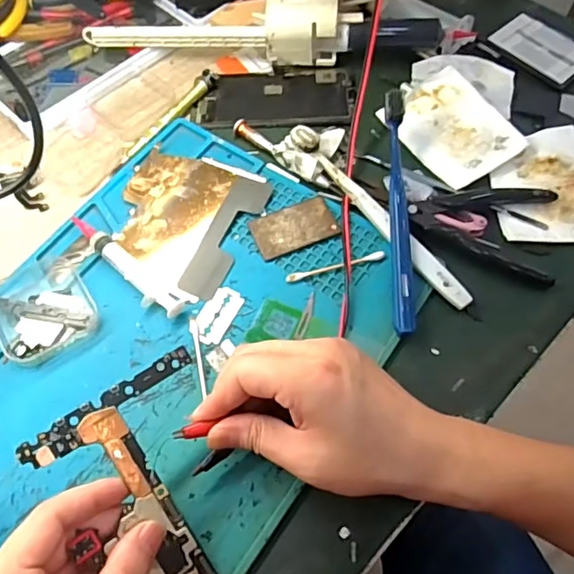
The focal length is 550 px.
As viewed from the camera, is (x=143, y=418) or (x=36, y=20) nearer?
(x=143, y=418)

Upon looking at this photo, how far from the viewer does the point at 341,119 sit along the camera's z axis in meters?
0.460

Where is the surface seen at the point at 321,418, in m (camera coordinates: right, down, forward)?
(0.017, 0.065, 0.270)

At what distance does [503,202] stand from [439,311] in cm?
10.8

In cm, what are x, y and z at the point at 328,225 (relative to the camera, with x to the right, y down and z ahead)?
(3.0, -4.4, 40.4)

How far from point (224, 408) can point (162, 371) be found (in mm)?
41

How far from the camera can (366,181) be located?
43.0 centimetres

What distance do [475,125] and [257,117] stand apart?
0.177 metres

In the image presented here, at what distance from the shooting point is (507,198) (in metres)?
0.418

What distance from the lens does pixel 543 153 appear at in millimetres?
435

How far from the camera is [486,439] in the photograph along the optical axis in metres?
0.292

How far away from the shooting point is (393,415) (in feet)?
0.913

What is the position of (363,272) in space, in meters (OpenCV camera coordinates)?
(0.054, -0.010, 0.389)

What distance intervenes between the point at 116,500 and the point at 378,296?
0.207 metres

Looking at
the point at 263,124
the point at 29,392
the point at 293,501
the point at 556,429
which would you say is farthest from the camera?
the point at 556,429

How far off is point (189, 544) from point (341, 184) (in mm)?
264

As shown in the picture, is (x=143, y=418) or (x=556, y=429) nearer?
(x=143, y=418)

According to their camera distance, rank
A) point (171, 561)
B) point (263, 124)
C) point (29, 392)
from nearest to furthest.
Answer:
point (171, 561)
point (29, 392)
point (263, 124)

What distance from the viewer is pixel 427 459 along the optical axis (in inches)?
10.80

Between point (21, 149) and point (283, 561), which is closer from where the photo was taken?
point (283, 561)

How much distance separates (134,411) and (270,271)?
0.131 metres

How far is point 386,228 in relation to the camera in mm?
393

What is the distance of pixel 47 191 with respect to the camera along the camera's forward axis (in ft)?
1.415
